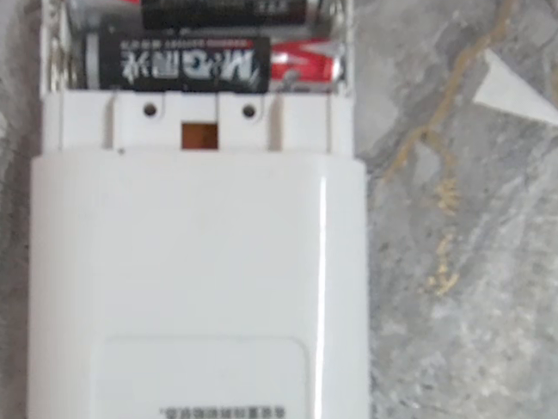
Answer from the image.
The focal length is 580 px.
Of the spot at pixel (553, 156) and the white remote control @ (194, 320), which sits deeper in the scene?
spot at pixel (553, 156)
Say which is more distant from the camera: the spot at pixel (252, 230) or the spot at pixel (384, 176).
spot at pixel (384, 176)
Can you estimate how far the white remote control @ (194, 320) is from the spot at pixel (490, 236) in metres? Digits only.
0.060
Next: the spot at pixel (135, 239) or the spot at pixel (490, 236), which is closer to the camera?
spot at pixel (135, 239)
